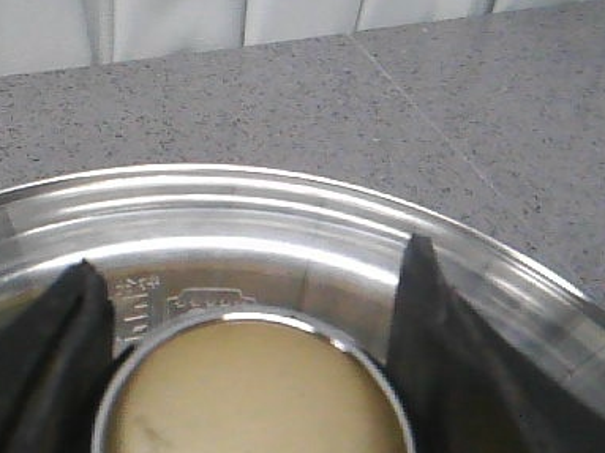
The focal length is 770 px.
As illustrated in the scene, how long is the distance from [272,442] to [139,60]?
0.45 metres

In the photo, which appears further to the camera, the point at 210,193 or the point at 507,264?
the point at 210,193

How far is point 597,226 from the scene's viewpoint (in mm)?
444

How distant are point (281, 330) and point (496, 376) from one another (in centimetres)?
3.0

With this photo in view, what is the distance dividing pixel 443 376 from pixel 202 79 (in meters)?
0.43

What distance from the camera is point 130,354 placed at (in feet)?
0.34

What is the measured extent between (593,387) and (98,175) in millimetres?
135

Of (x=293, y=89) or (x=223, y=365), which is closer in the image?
(x=223, y=365)

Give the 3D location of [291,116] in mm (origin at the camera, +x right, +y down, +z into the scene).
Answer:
(-7, -70, 487)

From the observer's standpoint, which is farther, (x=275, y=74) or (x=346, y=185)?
(x=275, y=74)

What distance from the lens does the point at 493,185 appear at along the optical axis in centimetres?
46.0

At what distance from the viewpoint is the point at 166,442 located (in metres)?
0.09

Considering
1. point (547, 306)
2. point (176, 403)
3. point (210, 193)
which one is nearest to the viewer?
point (176, 403)

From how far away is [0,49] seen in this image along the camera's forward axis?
46.4 centimetres

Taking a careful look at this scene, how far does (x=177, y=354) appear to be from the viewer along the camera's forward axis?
0.337 feet

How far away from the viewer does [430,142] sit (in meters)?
0.48

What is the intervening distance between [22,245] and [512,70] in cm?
44.2

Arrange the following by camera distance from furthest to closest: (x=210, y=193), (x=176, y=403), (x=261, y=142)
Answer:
(x=261, y=142), (x=210, y=193), (x=176, y=403)

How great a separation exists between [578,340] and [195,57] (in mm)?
396

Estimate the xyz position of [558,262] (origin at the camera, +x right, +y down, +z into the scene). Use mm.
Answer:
(134, 18, 418)

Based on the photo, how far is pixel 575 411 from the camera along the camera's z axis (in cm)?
8.5

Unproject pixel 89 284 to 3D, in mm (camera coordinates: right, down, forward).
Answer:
(-30, 8, 109)

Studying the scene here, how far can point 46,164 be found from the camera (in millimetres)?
424
